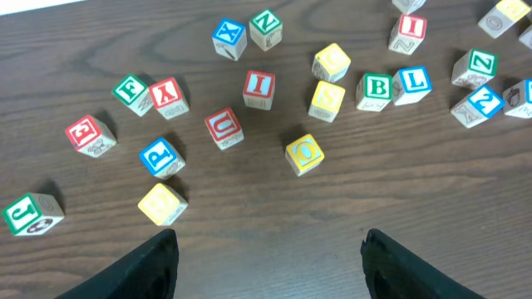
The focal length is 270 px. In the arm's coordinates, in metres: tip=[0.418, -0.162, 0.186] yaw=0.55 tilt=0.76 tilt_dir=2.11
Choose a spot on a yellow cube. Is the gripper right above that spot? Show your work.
Yellow cube: at (163, 204)
Spot straight below the gripper: (264, 237)
Gap right in the picture: about -0.097 m
Gap up in the picture: about 0.029 m
Picture right, in the arm's axes = (cos(yaw), sin(yaw)) = (cos(0.55), sin(0.55)) = (0.853, 0.523)
Picture up, in the arm's axes = (-sin(yaw), cos(yaw)) = (-0.523, 0.853)
Move = gap right * picture right + gap up * picture up = -0.097 * (0.853, 0.523) + 0.029 * (-0.523, 0.853) = (-0.098, -0.026) m
New position = tip + move = (0.418, -0.162) + (-0.098, -0.026) = (0.320, -0.188) m
Length of the move = sqrt((-0.098)^2 + (-0.026)^2) = 0.101 m
Lined up (within 0.02 m)? 0.101 >= 0.02, so no
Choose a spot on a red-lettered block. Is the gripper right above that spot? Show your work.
Red-lettered block: at (91, 137)
Spot straight below the gripper: (264, 237)
Gap right in the picture: about -0.180 m
Gap up in the picture: about 0.096 m
Picture right, in the arm's axes = (cos(yaw), sin(yaw)) = (cos(0.55), sin(0.55)) = (0.853, 0.523)
Picture up, in the arm's axes = (-sin(yaw), cos(yaw)) = (-0.523, 0.853)
Move = gap right * picture right + gap up * picture up = -0.180 * (0.853, 0.523) + 0.096 * (-0.523, 0.853) = (-0.204, -0.012) m
New position = tip + move = (0.418, -0.162) + (-0.204, -0.012) = (0.214, -0.174) m
Length of the move = sqrt((-0.204)^2 + (-0.012)^2) = 0.204 m
Lined up (within 0.02 m)? 0.204 >= 0.02, so no
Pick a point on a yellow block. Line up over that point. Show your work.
Yellow block: at (333, 58)
Spot straight below the gripper: (264, 237)
Gap right in the picture: about 0.074 m
Gap up in the picture: about 0.190 m
Picture right, in the arm's axes = (cos(yaw), sin(yaw)) = (cos(0.55), sin(0.55)) = (0.853, 0.523)
Picture up, in the arm's axes = (-sin(yaw), cos(yaw)) = (-0.523, 0.853)
Move = gap right * picture right + gap up * picture up = 0.074 * (0.853, 0.523) + 0.190 * (-0.523, 0.853) = (-0.036, 0.201) m
New position = tip + move = (0.418, -0.162) + (-0.036, 0.201) = (0.382, 0.039) m
Length of the move = sqrt((-0.036)^2 + 0.201^2) = 0.204 m
Lined up already (within 0.02 m)? 0.204 >= 0.02, so no
